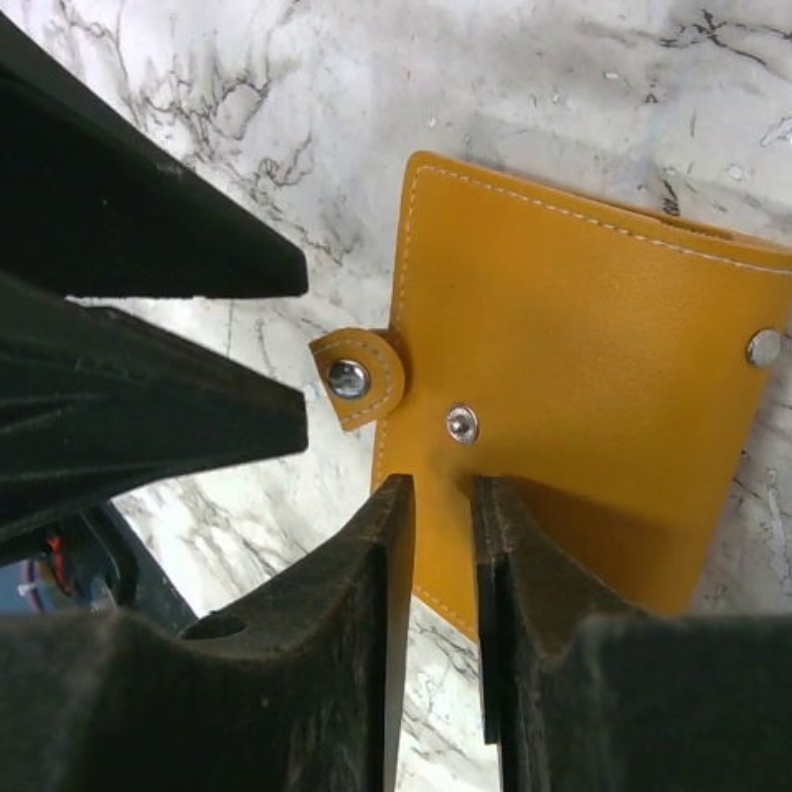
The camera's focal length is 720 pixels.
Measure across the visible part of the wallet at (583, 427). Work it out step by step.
Physical span ≈ 8.9 cm
Endpoints: (311, 349), (733, 471)
Span in the image = √((733 - 311)² + (471 - 349)²) = 439 px
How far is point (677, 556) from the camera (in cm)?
13.1
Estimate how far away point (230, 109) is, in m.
0.217
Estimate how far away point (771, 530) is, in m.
0.131
